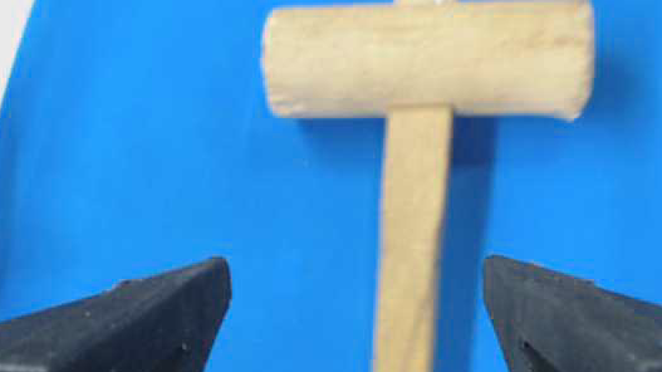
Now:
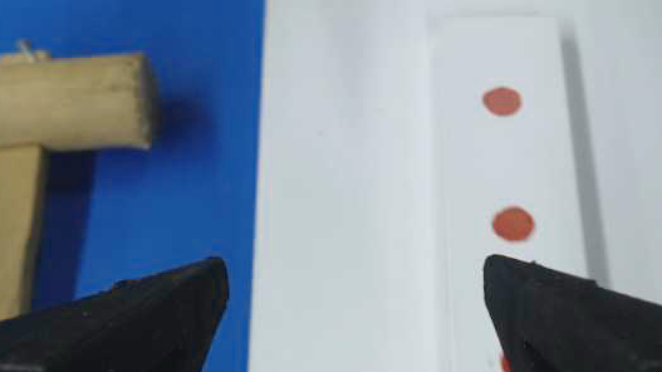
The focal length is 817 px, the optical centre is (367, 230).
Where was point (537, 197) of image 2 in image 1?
out of view
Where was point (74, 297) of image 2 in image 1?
hidden
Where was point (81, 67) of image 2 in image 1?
[512, 11]
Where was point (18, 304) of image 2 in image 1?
[430, 303]
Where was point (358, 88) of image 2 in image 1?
out of view
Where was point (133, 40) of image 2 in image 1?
out of view
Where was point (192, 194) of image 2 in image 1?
[633, 181]
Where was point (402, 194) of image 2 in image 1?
out of view
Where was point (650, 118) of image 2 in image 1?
out of view
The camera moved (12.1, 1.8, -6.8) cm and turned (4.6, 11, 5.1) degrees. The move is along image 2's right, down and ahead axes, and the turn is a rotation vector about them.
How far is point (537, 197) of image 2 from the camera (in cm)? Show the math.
In image 1: out of view, so can't triangulate
Depth ≈ 35.6 cm
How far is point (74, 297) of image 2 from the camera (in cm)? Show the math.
In image 1: hidden, so can't triangulate
Depth ≈ 36.5 cm
